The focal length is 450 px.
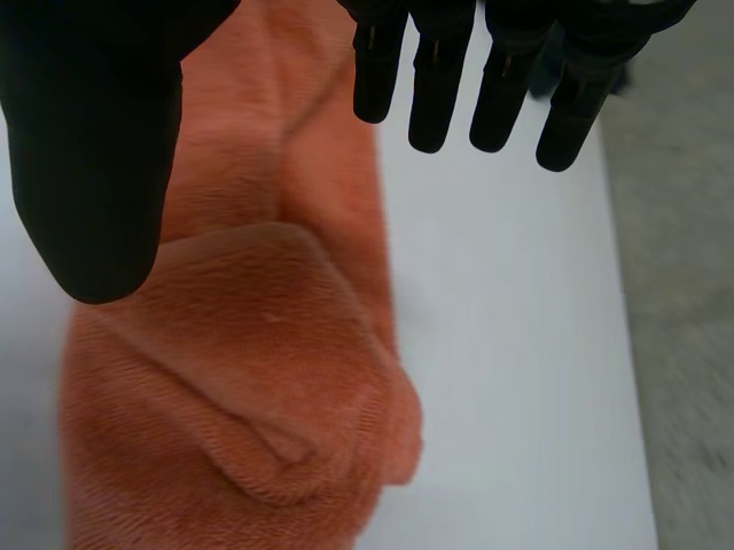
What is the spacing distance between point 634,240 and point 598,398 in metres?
0.27

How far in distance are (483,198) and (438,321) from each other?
0.15 m

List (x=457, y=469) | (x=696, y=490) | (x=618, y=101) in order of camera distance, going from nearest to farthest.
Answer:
(x=457, y=469) < (x=696, y=490) < (x=618, y=101)

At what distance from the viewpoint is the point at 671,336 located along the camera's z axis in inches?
22.93

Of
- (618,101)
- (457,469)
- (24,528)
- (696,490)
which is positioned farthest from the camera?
(618,101)

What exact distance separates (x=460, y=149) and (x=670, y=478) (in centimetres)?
46.8

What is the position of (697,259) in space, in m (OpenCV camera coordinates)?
(0.439, -0.015, 0.586)

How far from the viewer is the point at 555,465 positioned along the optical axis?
1.450ft

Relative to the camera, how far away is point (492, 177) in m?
0.49

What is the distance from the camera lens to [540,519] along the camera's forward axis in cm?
41.5

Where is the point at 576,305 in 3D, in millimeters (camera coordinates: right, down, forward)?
(252, 40, 533)

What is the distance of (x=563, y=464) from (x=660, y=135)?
0.52 meters

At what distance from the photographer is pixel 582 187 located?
0.60 m

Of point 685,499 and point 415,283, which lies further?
point 685,499

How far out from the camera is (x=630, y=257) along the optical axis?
0.65m

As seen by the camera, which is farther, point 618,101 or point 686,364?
point 618,101

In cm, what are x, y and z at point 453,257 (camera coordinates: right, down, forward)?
(8.7, -1.3, 43.6)

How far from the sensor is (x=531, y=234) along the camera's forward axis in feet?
1.67

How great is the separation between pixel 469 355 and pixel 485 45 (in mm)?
364

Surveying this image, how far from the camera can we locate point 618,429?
520 millimetres

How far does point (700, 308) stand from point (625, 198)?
0.652 ft

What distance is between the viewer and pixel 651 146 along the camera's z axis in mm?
678

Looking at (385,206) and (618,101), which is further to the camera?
(618,101)
